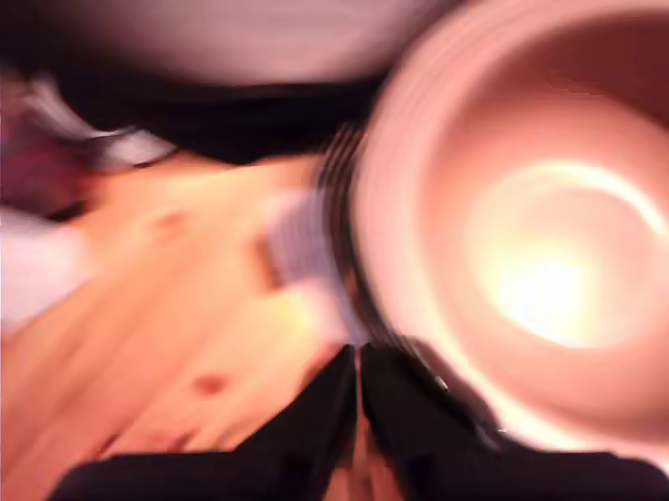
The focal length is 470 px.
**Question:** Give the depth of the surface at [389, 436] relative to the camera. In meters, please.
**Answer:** approx. 0.087 m

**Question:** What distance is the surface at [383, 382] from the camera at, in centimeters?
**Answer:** approx. 10.6 cm

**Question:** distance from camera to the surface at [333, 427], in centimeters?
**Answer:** approx. 9.2 cm

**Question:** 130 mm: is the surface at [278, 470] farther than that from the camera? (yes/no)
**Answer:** no

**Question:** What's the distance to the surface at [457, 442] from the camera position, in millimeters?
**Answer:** approx. 81 mm

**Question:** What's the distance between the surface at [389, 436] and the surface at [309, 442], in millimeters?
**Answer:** approx. 15 mm

